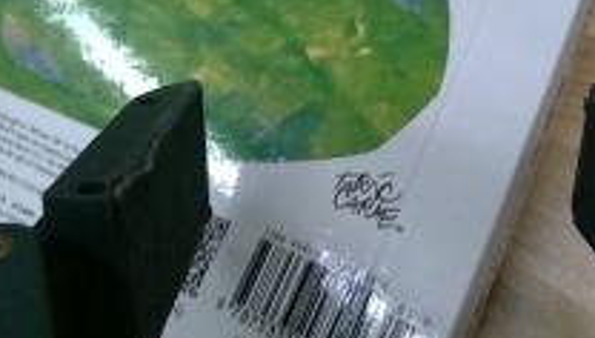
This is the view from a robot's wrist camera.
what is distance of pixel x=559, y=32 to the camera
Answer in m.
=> 0.105 meters
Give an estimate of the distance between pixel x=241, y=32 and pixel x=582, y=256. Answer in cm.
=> 7.9 centimeters
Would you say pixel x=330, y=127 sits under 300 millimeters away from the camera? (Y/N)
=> Y
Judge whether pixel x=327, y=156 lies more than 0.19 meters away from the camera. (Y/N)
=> N
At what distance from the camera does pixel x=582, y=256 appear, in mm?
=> 119 millimeters
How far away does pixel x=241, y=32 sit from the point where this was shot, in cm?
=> 11.6 centimeters
